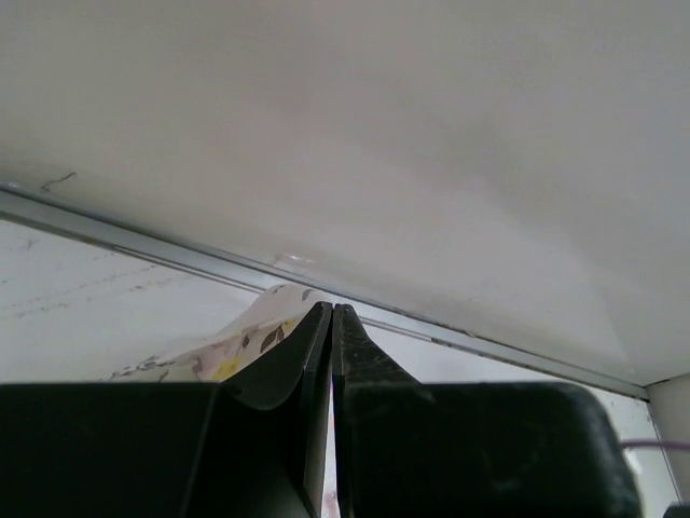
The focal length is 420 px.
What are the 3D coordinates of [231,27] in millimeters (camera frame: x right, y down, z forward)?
(-78, -159, 280)

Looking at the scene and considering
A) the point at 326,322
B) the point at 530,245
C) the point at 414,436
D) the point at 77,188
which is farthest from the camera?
the point at 530,245

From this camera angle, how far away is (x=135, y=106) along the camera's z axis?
0.333 meters

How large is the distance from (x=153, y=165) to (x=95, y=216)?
104 millimetres

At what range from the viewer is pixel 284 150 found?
0.368 meters

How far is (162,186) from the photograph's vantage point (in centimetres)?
40.7

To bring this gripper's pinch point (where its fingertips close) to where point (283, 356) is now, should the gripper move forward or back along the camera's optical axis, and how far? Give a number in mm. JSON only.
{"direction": "back", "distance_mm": 55}

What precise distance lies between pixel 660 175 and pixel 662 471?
0.618 m

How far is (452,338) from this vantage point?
0.622m

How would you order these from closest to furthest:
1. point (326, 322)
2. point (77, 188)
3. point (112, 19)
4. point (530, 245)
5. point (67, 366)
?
point (326, 322), point (112, 19), point (67, 366), point (77, 188), point (530, 245)

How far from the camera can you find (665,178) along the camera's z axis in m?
0.383

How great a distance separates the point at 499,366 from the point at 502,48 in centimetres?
48.2

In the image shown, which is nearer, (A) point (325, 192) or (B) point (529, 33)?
(B) point (529, 33)

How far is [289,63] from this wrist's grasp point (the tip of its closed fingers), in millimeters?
223

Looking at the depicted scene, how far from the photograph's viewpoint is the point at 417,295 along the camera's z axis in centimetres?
57.1

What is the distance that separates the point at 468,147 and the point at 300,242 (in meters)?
0.211

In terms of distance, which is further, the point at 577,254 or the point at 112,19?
the point at 577,254

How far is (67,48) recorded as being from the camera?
294 millimetres

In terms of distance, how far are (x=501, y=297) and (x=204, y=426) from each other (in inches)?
22.77

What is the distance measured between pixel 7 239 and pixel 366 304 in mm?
392

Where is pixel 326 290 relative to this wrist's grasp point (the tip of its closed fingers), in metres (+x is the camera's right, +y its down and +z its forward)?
(-0.022, 0.017, 0.397)

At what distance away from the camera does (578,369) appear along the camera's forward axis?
29.42 inches

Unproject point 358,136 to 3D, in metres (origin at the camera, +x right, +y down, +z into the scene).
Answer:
(0.009, -0.107, 0.353)

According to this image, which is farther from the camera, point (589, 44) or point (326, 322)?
point (589, 44)

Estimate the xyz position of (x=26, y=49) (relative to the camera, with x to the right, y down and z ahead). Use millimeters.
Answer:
(-228, -153, 296)

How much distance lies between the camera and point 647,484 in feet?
2.244

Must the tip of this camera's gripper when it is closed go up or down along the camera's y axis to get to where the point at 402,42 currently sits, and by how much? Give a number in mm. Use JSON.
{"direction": "up", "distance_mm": 168}
